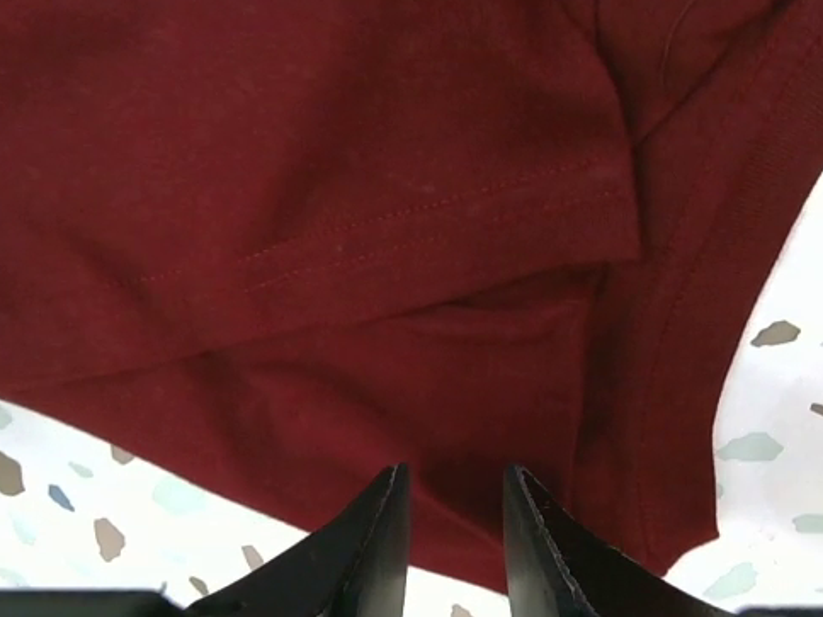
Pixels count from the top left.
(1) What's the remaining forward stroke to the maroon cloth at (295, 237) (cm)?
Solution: 4.5 cm
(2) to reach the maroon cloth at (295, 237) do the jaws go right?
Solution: no
